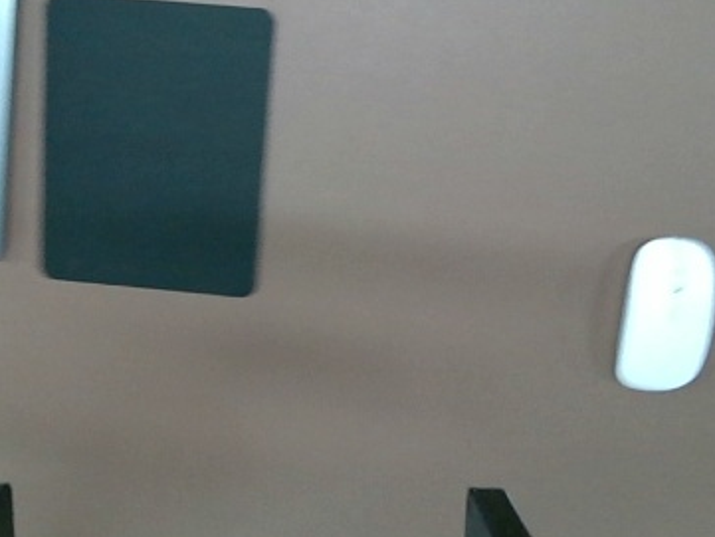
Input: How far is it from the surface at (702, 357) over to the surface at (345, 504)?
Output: Approx. 29 centimeters.
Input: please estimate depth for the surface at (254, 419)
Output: Approx. 60 centimeters.
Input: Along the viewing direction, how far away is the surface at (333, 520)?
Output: Approx. 62 centimeters.
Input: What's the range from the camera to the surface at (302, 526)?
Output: Approx. 62 centimeters.
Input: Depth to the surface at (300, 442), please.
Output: Approx. 60 centimeters.
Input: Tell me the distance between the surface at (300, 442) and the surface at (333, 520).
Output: Approx. 7 centimeters.
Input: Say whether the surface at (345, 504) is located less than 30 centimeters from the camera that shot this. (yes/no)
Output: No.
